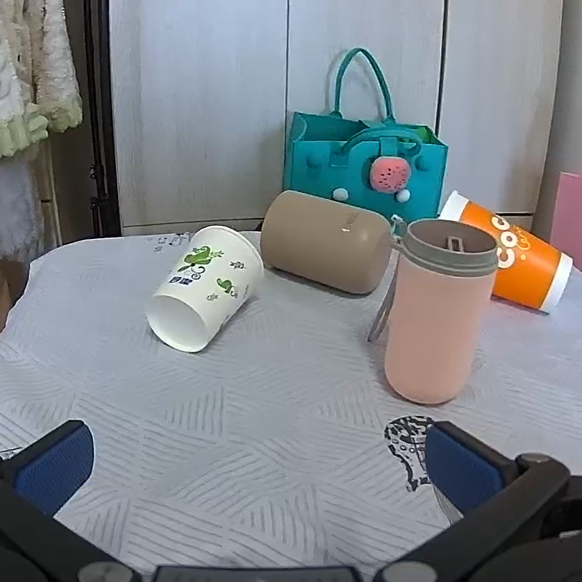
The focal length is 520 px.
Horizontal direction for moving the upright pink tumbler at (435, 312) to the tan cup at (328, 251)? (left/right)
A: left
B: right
A
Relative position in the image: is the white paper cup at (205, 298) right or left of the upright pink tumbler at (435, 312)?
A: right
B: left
B
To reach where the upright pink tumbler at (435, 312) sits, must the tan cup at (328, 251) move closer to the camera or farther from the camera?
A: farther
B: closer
B
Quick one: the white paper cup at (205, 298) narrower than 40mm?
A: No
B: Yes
A
